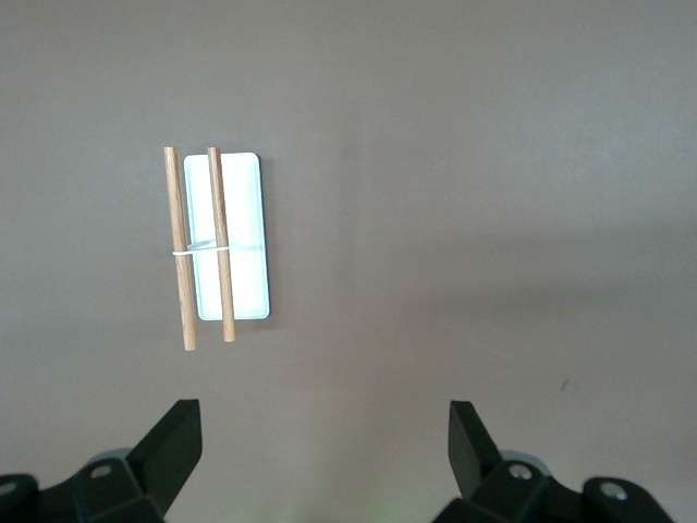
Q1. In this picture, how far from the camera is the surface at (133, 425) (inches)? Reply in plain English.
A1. From the look of it, the surface at (133, 425) is 26.3 inches from the camera.

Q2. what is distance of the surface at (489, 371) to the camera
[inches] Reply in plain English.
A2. The camera sees the surface at (489, 371) at a depth of 25.4 inches.

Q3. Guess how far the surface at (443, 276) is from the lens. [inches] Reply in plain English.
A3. The distance from the camera to the surface at (443, 276) is 24.6 inches.

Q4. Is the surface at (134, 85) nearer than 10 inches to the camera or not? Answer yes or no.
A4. No

